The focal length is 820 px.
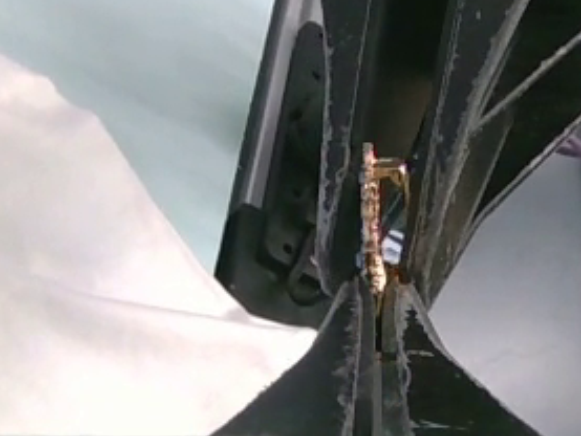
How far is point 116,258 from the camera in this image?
393 mm

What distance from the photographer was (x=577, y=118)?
19.4 centimetres

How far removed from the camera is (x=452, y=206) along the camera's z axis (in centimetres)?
16.3

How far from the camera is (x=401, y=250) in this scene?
0.16m

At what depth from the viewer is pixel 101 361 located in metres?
0.37

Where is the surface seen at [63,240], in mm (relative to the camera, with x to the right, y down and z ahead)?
(-100, 10, 382)

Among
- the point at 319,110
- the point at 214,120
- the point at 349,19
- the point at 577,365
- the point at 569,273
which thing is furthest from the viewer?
the point at 569,273

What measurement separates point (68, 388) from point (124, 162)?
0.12 m

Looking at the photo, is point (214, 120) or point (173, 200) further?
point (214, 120)

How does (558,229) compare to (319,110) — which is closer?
(319,110)

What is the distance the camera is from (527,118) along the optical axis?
0.622ft

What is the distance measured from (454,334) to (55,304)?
25.8 cm

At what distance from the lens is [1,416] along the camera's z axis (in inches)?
13.22

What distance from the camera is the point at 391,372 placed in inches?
3.99

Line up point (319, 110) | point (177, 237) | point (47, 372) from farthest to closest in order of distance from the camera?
1. point (319, 110)
2. point (177, 237)
3. point (47, 372)

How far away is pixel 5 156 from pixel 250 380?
15.0 cm

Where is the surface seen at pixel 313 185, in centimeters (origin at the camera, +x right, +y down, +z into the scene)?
(1.5, -2.0, 49.0)

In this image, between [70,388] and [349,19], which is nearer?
[349,19]

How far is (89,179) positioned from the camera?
1.312 feet

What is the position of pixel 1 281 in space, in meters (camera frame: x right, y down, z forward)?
(-0.120, 0.026, 0.358)

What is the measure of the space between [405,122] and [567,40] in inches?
1.90

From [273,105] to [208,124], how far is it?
5.0 cm

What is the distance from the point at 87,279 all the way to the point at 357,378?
0.977 feet
